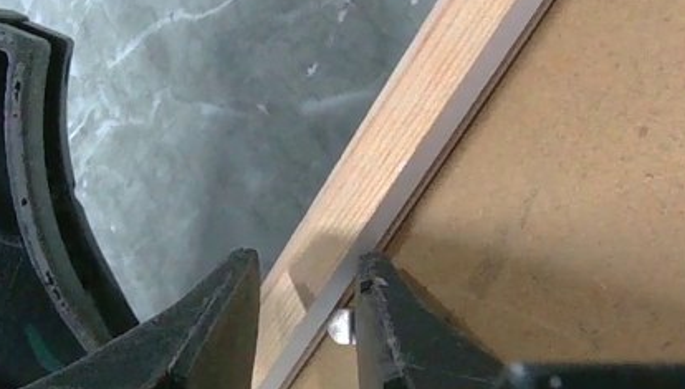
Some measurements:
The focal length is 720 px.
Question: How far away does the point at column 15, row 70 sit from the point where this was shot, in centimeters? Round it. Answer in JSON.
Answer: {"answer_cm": 13}

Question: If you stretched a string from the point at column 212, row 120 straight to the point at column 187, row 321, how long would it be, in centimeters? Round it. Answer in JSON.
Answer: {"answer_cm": 12}

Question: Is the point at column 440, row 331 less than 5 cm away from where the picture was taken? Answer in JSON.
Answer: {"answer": false}

